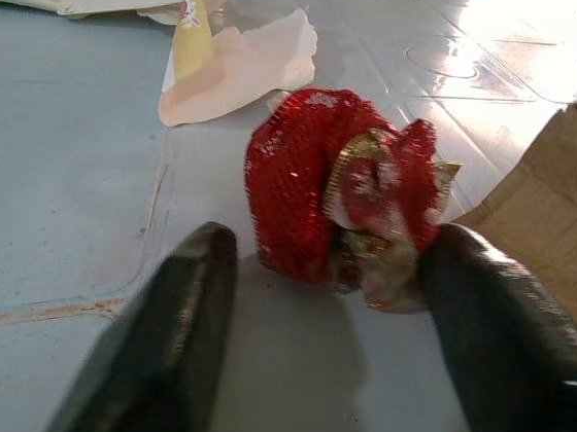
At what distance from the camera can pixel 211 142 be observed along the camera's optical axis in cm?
14.7

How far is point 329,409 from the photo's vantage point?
84 millimetres

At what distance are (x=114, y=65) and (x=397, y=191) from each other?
139mm

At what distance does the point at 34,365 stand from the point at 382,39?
0.281 m

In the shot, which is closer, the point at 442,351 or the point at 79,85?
the point at 442,351

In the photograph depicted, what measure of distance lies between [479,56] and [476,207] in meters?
0.223

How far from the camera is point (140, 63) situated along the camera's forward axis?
177 mm

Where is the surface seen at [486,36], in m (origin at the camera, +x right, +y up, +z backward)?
(0.174, 0.158, -0.362)

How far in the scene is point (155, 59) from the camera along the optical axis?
0.597ft

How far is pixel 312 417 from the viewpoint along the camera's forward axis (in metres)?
0.082

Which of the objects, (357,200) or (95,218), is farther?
(95,218)

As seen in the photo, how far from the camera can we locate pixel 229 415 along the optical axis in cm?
7.9

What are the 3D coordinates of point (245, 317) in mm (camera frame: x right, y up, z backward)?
(-10, -23, -97)

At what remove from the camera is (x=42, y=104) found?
0.469ft

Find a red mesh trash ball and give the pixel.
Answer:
(339, 211)

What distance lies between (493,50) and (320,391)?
13.13 inches

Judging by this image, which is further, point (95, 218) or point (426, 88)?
point (426, 88)

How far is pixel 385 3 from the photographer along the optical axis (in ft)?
1.238
